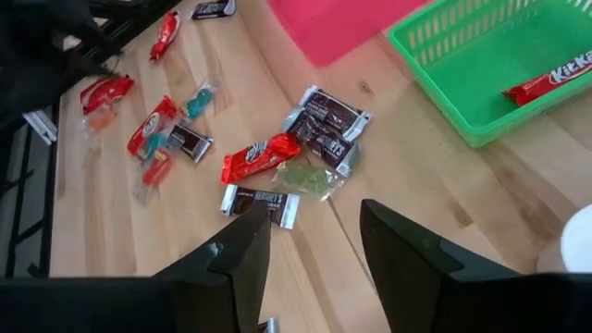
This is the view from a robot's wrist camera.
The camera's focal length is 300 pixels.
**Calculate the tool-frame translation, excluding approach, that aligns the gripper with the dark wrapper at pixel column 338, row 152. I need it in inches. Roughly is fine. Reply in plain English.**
The in-plane displacement from the gripper axis to the dark wrapper at pixel column 338, row 152 amounts to 1in to the right and 1in down.

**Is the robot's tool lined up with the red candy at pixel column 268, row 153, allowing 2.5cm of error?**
nope

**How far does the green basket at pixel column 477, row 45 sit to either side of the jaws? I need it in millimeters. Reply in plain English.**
Measured sideways from the fingers, the position of the green basket at pixel column 477, row 45 is 148mm to the right.

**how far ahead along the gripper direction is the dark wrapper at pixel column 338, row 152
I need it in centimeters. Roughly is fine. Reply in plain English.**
Counting only the direction the gripper points, the dark wrapper at pixel column 338, row 152 is ahead of the jaw tips by 16cm.

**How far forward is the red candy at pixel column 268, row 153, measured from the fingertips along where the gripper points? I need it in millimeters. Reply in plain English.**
For the fingertips to be even with the red candy at pixel column 268, row 153, the arm must advance 177mm.

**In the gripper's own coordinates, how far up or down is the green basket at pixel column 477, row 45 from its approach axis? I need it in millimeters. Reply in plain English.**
The up/down offset of the green basket at pixel column 477, row 45 from the tool axis, in gripper coordinates, is 61mm up.

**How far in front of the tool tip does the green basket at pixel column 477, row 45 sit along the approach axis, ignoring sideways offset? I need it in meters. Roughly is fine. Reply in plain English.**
The approach-axis offset between the TCP and the green basket at pixel column 477, row 45 is 0.18m.

